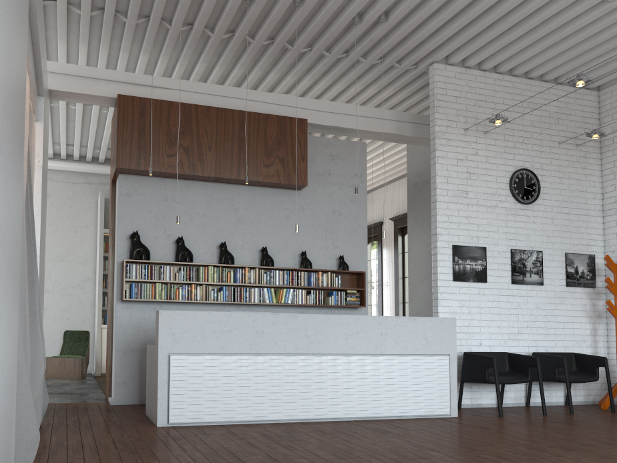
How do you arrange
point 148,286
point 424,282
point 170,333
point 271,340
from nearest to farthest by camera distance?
point 170,333 < point 271,340 < point 148,286 < point 424,282

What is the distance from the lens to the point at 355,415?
6.25 meters

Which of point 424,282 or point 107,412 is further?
point 424,282

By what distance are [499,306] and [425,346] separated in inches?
72.0

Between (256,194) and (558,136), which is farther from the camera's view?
(558,136)

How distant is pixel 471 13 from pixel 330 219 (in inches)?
120

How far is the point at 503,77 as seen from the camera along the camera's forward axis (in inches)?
341

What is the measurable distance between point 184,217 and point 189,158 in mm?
761

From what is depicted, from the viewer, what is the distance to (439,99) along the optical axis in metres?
8.19

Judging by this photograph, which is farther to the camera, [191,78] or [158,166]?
[191,78]

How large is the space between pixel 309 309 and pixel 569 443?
12.3ft

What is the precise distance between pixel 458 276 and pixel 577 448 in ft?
10.2

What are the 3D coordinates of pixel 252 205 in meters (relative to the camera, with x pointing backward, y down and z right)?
(-8.04, -0.35, -0.76)

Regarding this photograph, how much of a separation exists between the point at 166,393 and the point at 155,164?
3.07m

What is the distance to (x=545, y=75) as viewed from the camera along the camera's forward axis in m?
8.91

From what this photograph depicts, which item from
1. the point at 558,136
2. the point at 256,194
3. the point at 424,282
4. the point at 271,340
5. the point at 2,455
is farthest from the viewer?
the point at 424,282

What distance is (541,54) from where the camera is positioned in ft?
27.2

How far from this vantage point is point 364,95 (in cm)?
934

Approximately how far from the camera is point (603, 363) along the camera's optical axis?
7.76 metres

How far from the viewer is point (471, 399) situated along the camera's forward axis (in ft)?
25.2

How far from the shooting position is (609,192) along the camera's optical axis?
8.96 metres

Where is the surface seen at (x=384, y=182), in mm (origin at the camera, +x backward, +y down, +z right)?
(-14475, -1159, 1803)

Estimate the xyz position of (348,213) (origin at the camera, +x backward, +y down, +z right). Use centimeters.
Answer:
(-860, -25, 58)
